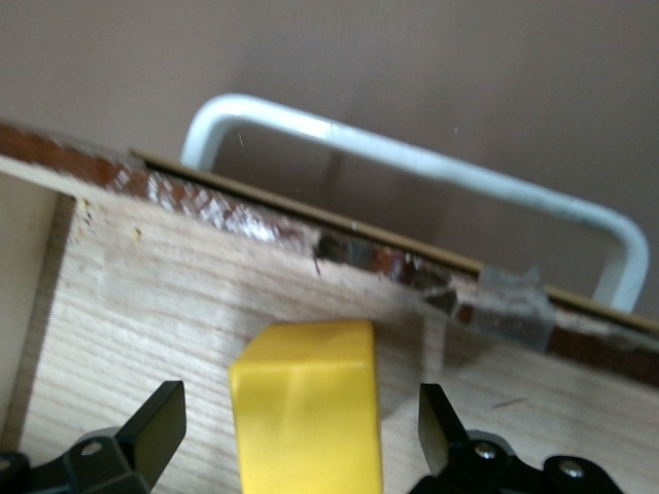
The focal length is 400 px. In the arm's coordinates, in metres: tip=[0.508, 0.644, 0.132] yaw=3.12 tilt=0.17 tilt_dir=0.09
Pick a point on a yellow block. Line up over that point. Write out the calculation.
Yellow block: at (303, 380)
Where the gripper would land: (305, 393)
Error right in the picture ~ 0.008 m
Error up in the picture ~ 0.022 m
Picture right, in the arm's axes = (cos(yaw), sin(yaw)) = (cos(3.12), sin(3.12)) = (-1.000, 0.022)
Picture up, in the arm's axes = (-sin(yaw), cos(yaw)) = (-0.022, -1.000)
Move = error right * picture right + error up * picture up = 0.008 * (-1.000, 0.022) + 0.022 * (-0.022, -1.000) = (-0.008, -0.022) m
Target = tip + move = (0.508, 0.644) + (-0.008, -0.022) = (0.500, 0.622) m
Distance to move = sqrt((-0.008)**2 + (-0.022)**2) = 0.023 m
Lined up already (within 0.02 m)? 0.023 >= 0.02, so no
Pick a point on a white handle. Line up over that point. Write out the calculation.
White handle: at (224, 112)
Where the gripper would land: (305, 393)
Error right in the picture ~ -0.025 m
Error up in the picture ~ 0.111 m
Picture right, in the arm's axes = (cos(yaw), sin(yaw)) = (cos(3.12), sin(3.12)) = (-1.000, 0.022)
Picture up, in the arm's axes = (-sin(yaw), cos(yaw)) = (-0.022, -1.000)
Move = error right * picture right + error up * picture up = -0.025 * (-1.000, 0.022) + 0.111 * (-0.022, -1.000) = (0.023, -0.112) m
Target = tip + move = (0.508, 0.644) + (0.023, -0.112) = (0.531, 0.532) m
Distance to move = sqrt(0.023**2 + (-0.112)**2) = 0.114 m
Lined up already (within 0.02 m)? 0.114 >= 0.02, so no
